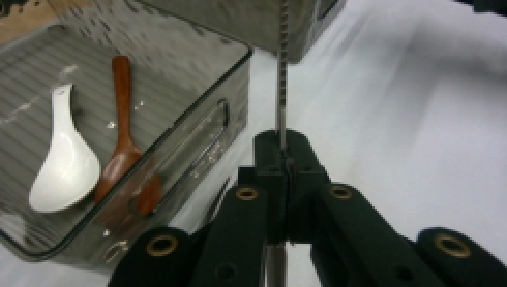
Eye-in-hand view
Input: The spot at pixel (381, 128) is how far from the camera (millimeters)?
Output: 231 millimeters
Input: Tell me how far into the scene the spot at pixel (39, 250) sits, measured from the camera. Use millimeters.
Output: 98 millimeters
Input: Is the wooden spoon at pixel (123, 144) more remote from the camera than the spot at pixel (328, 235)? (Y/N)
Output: Y
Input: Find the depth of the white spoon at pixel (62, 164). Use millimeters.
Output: 180 millimeters
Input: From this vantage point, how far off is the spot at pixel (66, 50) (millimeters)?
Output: 268 millimeters
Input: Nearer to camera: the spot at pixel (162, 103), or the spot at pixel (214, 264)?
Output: The spot at pixel (214, 264)
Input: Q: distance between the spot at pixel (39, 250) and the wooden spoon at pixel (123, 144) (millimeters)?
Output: 104 millimeters
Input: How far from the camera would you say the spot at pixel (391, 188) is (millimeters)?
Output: 199 millimeters
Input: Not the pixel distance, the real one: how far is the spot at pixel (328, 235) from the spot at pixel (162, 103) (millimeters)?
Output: 205 millimeters
